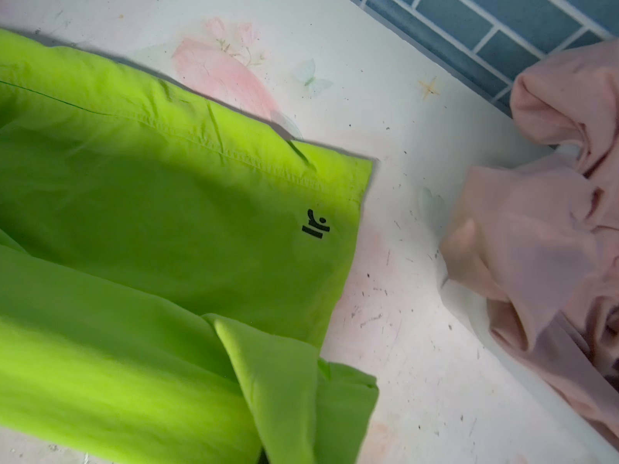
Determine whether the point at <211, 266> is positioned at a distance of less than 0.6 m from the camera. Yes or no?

yes

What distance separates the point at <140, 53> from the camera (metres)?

about 0.297 m

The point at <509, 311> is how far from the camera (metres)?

about 0.186 m

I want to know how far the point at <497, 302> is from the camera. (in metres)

about 0.192 m

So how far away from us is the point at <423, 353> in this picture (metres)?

about 0.295 m

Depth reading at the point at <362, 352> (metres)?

about 0.285 m

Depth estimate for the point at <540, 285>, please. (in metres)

about 0.174 m

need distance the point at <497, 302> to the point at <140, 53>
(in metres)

about 0.421 m

